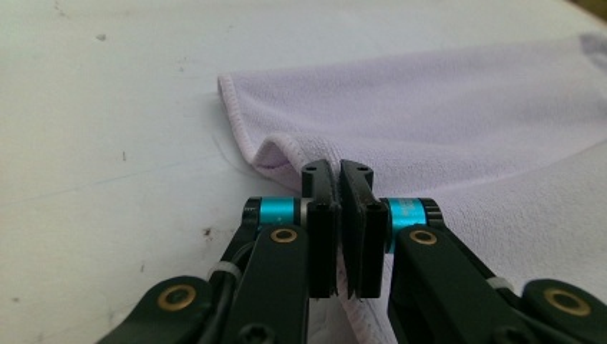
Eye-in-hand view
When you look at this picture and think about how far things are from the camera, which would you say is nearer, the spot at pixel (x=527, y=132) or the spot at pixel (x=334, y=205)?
Pretty sure it's the spot at pixel (x=334, y=205).
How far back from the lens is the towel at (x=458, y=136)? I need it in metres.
The towel at (x=458, y=136) sits about 0.19 m away.
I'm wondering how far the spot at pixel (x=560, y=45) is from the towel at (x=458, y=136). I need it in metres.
They're about 0.20 m apart.
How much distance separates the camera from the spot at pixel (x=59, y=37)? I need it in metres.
That's 0.19 m.
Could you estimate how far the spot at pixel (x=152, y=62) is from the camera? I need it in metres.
The depth is 0.19 m.
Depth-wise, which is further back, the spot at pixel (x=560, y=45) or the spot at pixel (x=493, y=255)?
the spot at pixel (x=560, y=45)
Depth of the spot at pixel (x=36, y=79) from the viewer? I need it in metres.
About 0.16 m.
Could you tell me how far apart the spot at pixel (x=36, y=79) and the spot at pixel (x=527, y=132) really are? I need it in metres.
Around 0.30 m.
